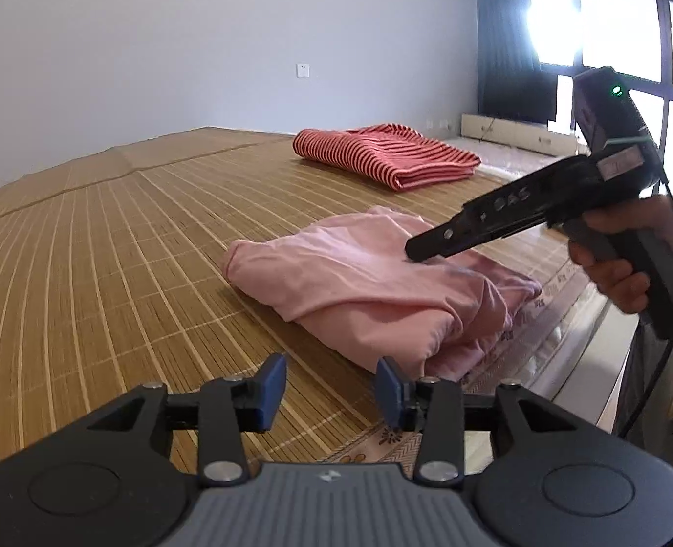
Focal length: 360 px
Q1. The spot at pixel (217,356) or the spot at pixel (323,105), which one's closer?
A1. Pretty sure it's the spot at pixel (217,356).

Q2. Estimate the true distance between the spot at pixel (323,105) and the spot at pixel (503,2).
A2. ~7.9ft

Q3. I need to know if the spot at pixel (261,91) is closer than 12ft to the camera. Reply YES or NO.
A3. YES.

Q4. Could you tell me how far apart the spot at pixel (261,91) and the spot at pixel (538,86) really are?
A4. My estimate is 8.5ft.

